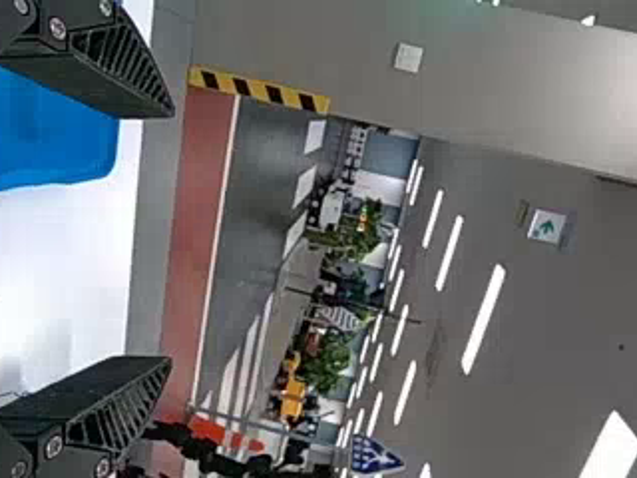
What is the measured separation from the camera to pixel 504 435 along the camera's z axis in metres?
3.567

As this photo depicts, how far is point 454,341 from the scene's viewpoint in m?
5.579

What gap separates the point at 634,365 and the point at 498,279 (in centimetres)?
225.9

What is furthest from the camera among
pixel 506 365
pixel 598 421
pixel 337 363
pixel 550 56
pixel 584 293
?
pixel 337 363

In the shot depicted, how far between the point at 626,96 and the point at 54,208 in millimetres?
2536

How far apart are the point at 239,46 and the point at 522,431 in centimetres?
336.2

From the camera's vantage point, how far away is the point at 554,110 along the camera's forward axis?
2.168m

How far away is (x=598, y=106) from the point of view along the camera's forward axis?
2132mm

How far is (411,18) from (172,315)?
8.188 feet

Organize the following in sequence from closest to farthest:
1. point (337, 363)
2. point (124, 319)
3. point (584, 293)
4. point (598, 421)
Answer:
point (124, 319) → point (598, 421) → point (584, 293) → point (337, 363)

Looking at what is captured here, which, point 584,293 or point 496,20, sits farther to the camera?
point 584,293

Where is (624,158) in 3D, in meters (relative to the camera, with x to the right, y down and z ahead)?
(1.581, -0.417, 2.169)

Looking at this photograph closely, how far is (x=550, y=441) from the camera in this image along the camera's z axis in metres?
2.851

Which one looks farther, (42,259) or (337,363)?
(337,363)

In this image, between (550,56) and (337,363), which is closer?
(550,56)

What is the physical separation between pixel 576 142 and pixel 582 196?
45.87 inches

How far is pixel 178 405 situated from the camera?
3726 millimetres

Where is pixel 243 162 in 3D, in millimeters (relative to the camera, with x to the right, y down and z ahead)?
(-671, -693, 3913)

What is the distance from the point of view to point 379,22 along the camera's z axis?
219.5 cm

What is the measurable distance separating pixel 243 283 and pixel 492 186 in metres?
3.327

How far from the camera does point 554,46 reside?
210.3 cm

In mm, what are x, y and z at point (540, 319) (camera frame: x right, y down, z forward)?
(1769, 644, 3375)

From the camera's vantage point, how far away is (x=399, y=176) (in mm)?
12859
